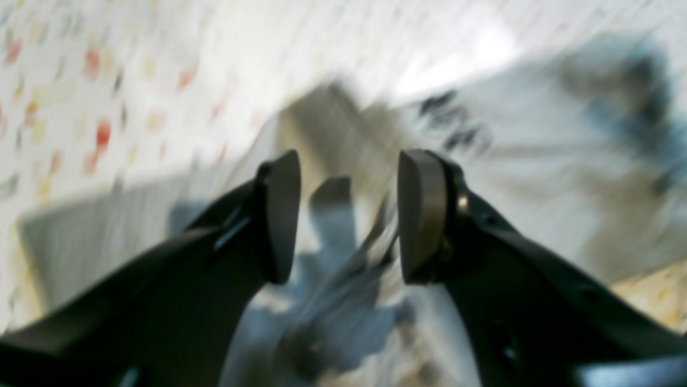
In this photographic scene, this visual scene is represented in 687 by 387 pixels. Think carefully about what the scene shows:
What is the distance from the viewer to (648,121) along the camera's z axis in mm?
247

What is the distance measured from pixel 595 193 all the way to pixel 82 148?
349mm

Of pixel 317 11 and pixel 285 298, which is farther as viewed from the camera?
pixel 317 11

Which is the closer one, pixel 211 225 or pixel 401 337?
pixel 211 225

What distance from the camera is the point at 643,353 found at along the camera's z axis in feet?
0.133

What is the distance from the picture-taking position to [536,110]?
240 mm

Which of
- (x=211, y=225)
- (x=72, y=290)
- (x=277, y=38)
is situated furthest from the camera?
(x=277, y=38)

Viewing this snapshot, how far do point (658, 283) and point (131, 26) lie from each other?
41.5cm

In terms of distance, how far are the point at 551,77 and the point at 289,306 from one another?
27.2 cm

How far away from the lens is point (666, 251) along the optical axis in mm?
213

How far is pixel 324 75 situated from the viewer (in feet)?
0.774

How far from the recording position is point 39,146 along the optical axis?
0.195 m

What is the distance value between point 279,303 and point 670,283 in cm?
26.9

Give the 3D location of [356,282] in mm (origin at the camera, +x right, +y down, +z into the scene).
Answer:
(8, 53, 186)

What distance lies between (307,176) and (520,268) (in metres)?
0.153

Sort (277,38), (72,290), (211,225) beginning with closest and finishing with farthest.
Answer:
(211,225) < (72,290) < (277,38)

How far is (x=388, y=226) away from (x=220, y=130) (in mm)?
128

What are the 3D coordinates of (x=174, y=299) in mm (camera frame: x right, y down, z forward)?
(-33, 21, 62)

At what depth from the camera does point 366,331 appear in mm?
181

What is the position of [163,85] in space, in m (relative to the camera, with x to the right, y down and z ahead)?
(-0.122, -0.073, 0.217)

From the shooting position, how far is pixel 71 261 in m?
0.179

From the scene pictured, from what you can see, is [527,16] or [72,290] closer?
[72,290]

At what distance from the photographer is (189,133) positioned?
20.9 cm
